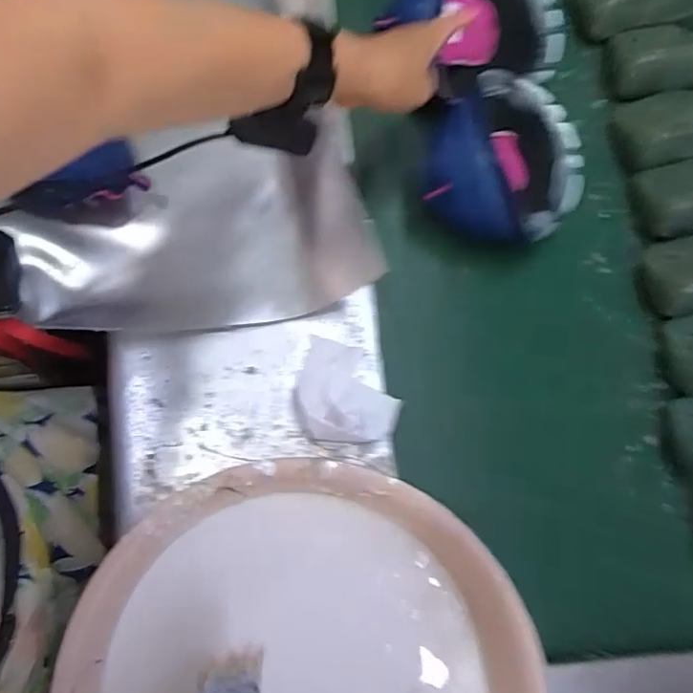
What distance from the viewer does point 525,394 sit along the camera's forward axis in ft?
1.977

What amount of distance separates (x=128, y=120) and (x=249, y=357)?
24.5 cm

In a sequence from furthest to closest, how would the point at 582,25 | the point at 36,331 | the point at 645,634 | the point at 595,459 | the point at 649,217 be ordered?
the point at 582,25, the point at 649,217, the point at 595,459, the point at 645,634, the point at 36,331

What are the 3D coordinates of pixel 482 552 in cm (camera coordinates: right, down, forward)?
(8.8, 13.9, 37.4)

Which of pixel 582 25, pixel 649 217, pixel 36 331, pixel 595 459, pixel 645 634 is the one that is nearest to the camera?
pixel 36 331

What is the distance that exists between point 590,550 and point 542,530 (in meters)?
0.043

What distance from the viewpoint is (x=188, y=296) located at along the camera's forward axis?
51.5 centimetres

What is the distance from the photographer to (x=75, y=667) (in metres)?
0.321

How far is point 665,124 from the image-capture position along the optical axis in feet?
2.142

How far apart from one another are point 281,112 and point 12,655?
0.459 m

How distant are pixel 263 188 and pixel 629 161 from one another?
0.416m

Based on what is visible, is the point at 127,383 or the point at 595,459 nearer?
the point at 127,383

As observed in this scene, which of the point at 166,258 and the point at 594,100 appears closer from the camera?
the point at 166,258

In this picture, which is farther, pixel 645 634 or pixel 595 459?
pixel 595 459

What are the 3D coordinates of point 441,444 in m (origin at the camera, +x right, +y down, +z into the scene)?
(0.096, 0.107, 0.593)

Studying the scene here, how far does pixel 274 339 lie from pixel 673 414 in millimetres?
398

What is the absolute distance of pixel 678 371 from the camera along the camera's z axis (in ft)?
1.962

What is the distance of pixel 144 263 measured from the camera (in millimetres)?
520

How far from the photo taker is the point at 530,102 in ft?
2.078

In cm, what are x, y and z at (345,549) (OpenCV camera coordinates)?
(-0.3, 17.5, 46.1)

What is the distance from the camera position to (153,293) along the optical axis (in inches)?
20.00

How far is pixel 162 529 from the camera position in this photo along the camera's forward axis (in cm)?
35.1

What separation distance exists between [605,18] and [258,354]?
1.843 feet
